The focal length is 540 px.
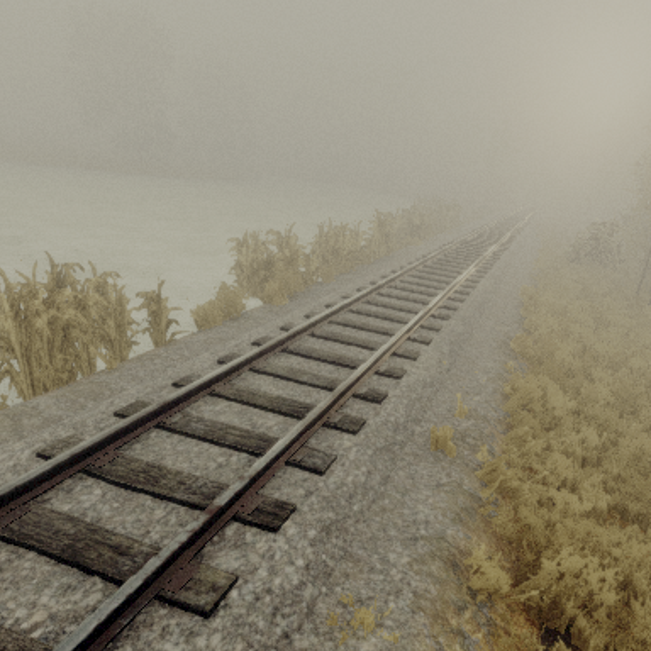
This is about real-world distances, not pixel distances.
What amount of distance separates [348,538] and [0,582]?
2572 millimetres

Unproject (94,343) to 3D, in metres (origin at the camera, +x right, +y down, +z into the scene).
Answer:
(-3.47, 0.31, 8.80)

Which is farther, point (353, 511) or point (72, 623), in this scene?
point (353, 511)

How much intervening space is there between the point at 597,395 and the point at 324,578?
6625mm

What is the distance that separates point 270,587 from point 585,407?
258 inches

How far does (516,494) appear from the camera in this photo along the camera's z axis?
20.0ft

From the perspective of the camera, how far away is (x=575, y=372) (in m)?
10.5

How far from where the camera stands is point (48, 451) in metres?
5.41

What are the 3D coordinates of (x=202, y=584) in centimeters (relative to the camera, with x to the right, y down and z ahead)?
(-86, 187, 389)

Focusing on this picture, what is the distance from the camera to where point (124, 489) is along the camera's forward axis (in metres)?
5.02

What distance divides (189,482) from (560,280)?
18225 millimetres

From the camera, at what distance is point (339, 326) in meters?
10.4

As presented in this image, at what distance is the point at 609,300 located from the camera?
53.9 ft

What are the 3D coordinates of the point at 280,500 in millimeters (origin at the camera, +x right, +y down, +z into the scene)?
(-387, 1606, 4901)

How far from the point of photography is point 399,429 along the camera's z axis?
22.0 ft

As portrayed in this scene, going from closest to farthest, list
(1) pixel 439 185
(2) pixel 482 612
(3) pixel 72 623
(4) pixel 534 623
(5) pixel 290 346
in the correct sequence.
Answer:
(3) pixel 72 623 < (2) pixel 482 612 < (4) pixel 534 623 < (5) pixel 290 346 < (1) pixel 439 185

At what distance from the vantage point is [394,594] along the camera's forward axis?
414 cm

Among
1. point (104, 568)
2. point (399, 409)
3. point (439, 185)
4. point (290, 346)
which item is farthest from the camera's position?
point (439, 185)

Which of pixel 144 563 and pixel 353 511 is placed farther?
pixel 353 511

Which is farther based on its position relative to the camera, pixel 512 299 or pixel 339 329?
pixel 512 299

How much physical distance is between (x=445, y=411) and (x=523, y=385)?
138cm
